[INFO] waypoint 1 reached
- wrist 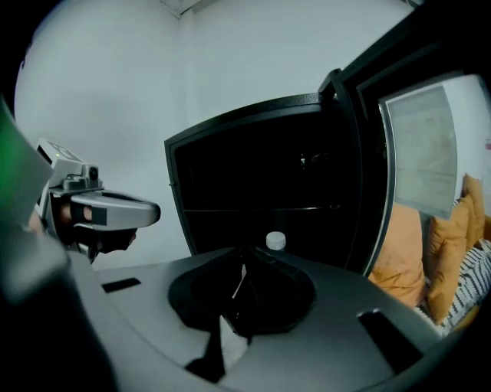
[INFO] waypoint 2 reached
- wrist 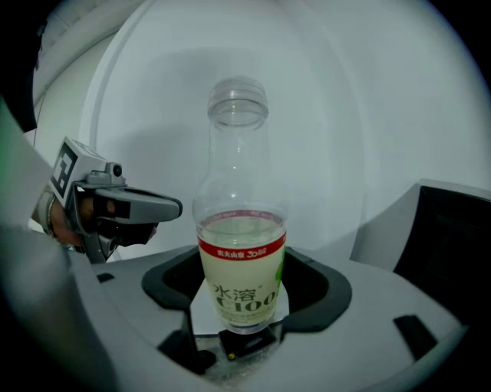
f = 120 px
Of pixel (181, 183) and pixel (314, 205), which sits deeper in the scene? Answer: pixel (314, 205)
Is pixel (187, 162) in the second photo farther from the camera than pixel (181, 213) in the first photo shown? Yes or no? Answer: Yes.
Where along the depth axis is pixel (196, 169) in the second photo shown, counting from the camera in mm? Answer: 325
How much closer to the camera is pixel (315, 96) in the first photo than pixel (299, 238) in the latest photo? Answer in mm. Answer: 319
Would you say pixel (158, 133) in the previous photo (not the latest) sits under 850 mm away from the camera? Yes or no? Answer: Yes.
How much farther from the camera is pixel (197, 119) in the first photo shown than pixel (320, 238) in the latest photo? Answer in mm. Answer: 95
